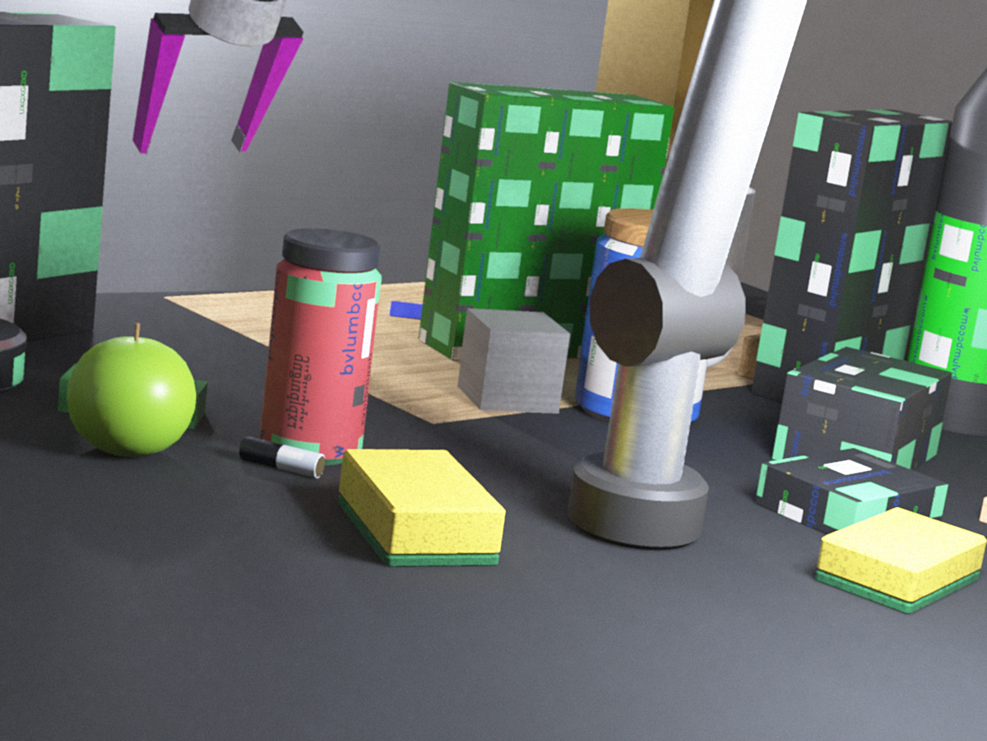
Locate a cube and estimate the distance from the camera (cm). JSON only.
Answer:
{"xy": [512, 361], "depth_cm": 125.2}

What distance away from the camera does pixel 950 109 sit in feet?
12.493

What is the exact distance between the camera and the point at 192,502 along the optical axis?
39.68 inches

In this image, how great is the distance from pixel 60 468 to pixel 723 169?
1.330ft

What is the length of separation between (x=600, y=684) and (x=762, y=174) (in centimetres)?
306.4

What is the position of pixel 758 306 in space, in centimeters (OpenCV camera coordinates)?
(24.8, -6.0, 171.2)

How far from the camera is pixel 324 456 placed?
1.091m

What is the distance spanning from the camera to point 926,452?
1268 mm

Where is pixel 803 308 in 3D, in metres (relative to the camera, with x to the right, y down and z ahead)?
(0.230, -0.046, 1.356)

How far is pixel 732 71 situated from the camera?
952 mm

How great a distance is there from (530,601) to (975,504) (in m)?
0.396

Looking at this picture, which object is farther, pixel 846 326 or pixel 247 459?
pixel 846 326

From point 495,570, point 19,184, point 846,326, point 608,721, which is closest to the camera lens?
point 608,721

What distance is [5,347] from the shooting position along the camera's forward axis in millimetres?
1143

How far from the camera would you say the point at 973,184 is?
1.326 metres

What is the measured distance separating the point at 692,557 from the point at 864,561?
95 mm

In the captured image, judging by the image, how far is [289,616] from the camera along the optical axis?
874 millimetres

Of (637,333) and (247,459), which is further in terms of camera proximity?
(247,459)
